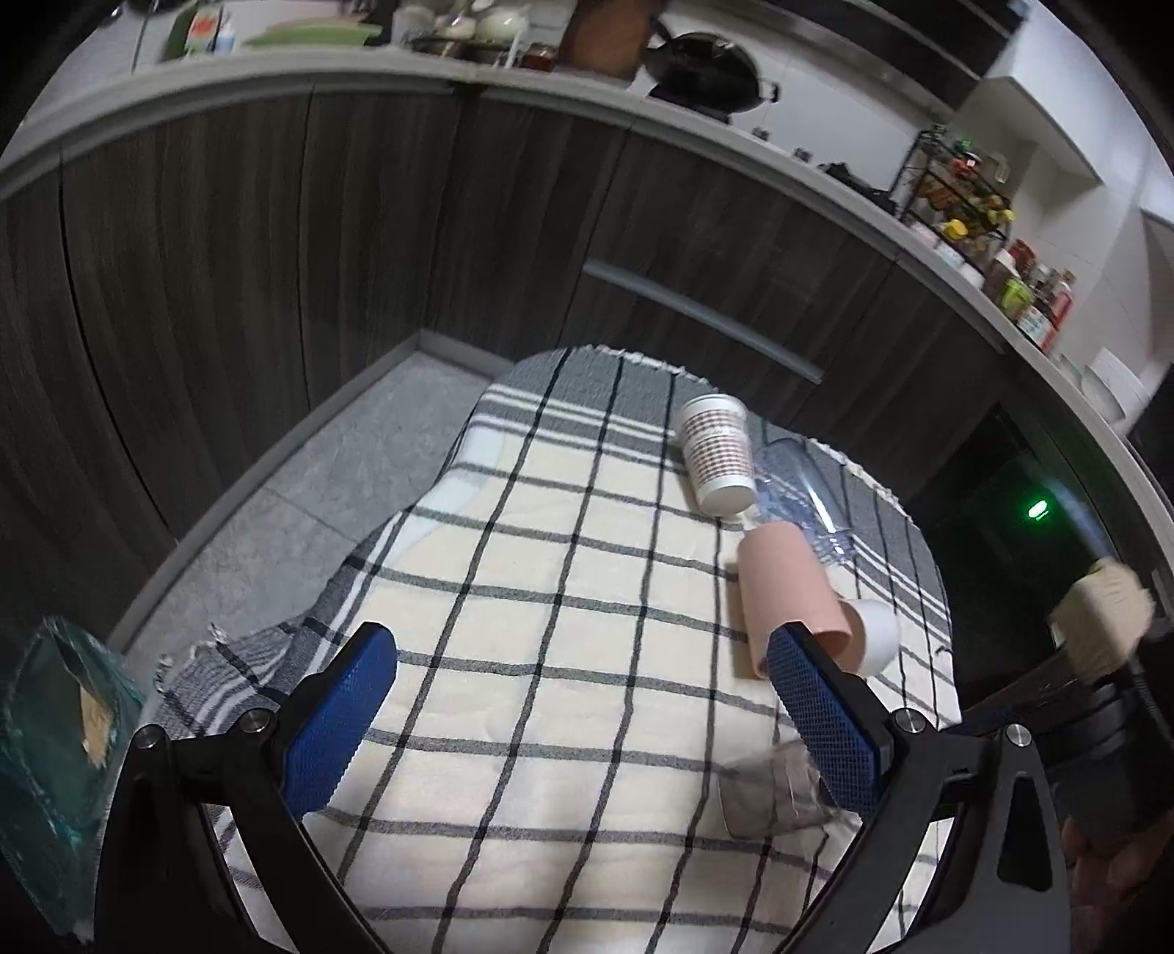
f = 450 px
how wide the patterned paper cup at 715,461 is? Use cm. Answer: about 6.2 centimeters
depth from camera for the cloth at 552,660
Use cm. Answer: about 26.7 centimeters
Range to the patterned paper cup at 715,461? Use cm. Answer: about 37.4 centimeters
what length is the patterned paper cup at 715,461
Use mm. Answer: about 117 millimeters
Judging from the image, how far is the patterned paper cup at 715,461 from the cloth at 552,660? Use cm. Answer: about 21.5 centimeters
